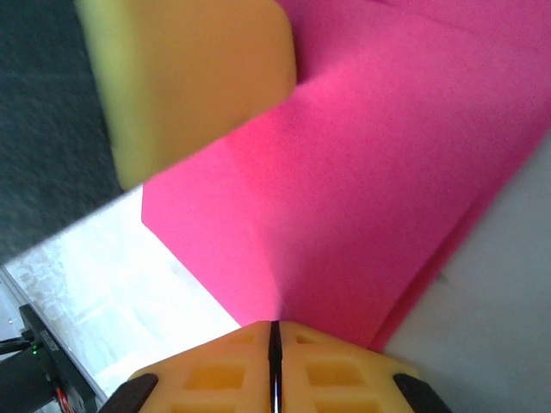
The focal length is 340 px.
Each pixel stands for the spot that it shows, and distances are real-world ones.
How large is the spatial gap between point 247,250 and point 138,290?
0.292 ft

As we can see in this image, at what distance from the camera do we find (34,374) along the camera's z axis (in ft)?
1.10

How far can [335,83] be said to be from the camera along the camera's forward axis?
0.06 meters

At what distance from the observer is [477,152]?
51 mm

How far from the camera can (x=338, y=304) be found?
7.8 cm

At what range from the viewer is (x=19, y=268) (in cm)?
39.2

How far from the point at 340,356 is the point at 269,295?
0.03m

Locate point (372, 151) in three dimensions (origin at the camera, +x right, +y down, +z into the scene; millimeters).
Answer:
(18, -11, 62)

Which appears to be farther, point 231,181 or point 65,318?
point 65,318

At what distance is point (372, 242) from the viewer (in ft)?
0.22

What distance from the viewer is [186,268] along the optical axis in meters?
0.12

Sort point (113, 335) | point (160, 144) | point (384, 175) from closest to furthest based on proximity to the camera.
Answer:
point (160, 144) → point (384, 175) → point (113, 335)

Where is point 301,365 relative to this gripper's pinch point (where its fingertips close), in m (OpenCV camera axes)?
(0.005, -0.004, -0.026)

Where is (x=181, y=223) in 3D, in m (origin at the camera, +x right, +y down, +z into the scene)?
(-0.032, 0.004, 0.114)

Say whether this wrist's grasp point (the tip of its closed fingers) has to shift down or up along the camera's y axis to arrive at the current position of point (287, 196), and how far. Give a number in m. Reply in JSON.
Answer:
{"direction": "up", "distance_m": 0.038}

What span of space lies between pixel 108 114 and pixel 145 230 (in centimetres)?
10.4

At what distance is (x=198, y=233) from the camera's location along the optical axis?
0.11 meters

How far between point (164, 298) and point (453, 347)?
4.41 inches

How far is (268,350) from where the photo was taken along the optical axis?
7.3 cm

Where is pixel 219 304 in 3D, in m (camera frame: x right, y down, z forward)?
(-0.019, 0.031, 0.113)

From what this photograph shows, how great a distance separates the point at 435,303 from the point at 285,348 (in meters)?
0.03

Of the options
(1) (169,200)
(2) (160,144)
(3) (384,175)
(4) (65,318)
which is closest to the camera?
(2) (160,144)

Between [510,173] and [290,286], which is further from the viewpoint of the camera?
[290,286]

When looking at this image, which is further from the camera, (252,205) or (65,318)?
(65,318)

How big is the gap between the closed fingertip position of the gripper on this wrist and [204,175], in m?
0.05

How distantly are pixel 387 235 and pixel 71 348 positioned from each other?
348 mm

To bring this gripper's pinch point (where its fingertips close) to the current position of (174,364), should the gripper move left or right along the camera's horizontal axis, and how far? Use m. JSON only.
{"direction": "left", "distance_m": 0.021}
